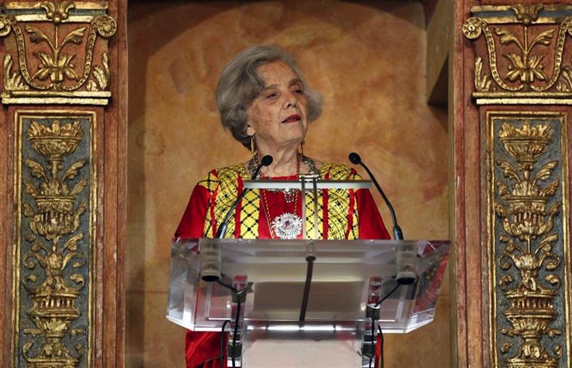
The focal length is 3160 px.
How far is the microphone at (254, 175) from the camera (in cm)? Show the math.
Edge pixels: (270, 155), (216, 238)
Actual size across the line of sight ≈ 33.7 cm
Size in the image = √((270 - 216)² + (238 - 155)²) = 99 px
Distance from the camera = focal length × actual size / size in the image = 3160 × 33.7 / 99 = 1075.7 cm
